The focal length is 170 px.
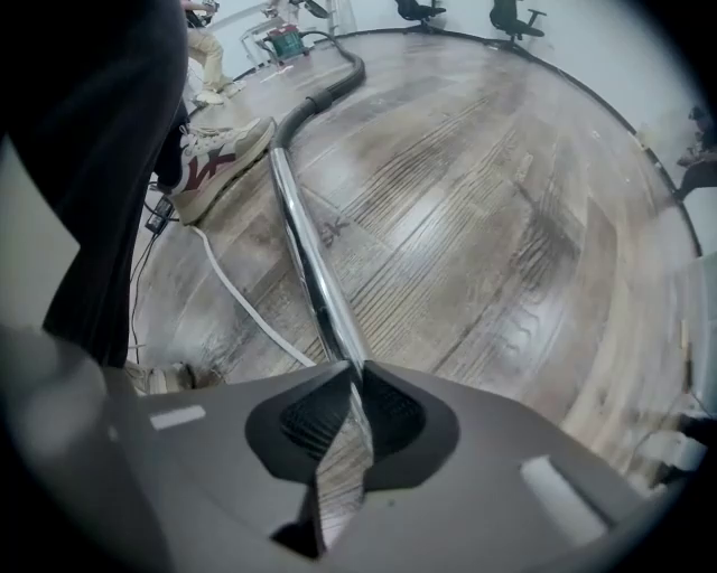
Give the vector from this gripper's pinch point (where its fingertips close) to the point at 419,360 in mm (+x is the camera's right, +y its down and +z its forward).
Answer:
(60, 18, 35)

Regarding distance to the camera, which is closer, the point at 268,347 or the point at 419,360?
the point at 419,360

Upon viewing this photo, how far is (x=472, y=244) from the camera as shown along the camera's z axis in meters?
0.157

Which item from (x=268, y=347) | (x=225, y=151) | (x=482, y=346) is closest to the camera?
(x=482, y=346)

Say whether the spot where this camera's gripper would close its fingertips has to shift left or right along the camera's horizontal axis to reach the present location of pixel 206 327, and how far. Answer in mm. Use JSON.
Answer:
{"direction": "left", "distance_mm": 210}

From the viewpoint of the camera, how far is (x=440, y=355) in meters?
0.139

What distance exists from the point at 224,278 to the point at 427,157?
325 millimetres

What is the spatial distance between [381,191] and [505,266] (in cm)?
16.3

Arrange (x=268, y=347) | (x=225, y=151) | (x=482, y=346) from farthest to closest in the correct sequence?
(x=225, y=151)
(x=268, y=347)
(x=482, y=346)

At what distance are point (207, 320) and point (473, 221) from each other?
363 millimetres

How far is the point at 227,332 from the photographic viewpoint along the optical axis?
179 millimetres

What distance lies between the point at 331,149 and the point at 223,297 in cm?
27.0

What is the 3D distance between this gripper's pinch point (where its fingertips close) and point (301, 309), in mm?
87

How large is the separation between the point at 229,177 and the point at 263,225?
0.585ft

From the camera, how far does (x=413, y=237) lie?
6.65 inches

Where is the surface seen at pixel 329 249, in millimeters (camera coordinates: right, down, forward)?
(-33, -37, 182)

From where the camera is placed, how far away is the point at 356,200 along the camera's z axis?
0.626ft

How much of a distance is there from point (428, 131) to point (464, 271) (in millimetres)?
235

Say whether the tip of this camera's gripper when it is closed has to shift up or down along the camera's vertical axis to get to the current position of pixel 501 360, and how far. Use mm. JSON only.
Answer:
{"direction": "down", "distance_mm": 22}

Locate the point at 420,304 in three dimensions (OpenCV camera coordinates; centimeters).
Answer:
(5.6, 2.1, 15.3)

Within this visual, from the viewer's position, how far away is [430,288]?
0.155 m

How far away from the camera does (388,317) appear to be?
0.155m

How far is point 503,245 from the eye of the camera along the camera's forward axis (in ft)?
0.494

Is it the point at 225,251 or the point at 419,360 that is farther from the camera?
the point at 225,251

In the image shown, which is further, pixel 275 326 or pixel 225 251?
pixel 225 251

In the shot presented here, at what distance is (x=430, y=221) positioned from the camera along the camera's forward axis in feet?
0.559

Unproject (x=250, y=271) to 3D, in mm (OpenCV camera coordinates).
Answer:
(-140, -15, 194)
